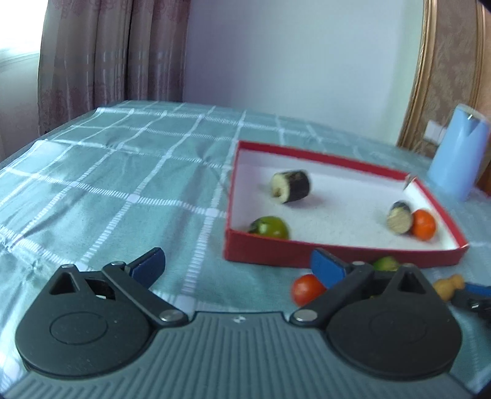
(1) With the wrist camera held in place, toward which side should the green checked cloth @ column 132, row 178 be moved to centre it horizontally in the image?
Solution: right
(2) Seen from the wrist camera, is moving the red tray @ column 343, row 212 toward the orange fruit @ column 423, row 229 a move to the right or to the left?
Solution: right
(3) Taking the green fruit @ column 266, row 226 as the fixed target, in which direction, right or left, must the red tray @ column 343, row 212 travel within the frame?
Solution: left
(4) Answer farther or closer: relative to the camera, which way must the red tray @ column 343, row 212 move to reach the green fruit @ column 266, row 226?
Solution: closer
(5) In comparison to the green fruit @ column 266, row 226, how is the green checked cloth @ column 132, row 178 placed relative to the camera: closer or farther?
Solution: farther
